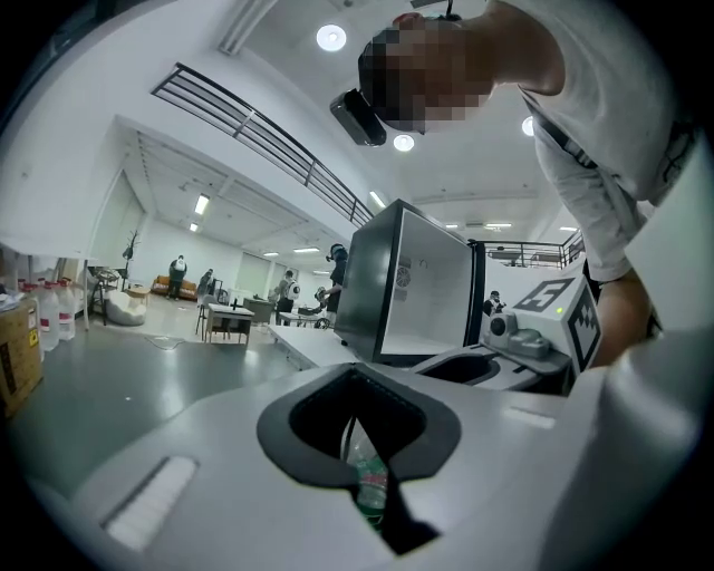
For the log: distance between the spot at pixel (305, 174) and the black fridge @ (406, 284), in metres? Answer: 3.42
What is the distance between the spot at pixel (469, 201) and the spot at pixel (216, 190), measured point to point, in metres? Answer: 8.29
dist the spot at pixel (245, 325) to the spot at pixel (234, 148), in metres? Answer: 2.68
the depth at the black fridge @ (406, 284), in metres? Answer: 0.72
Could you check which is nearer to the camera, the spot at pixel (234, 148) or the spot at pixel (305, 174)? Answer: spot at pixel (234, 148)
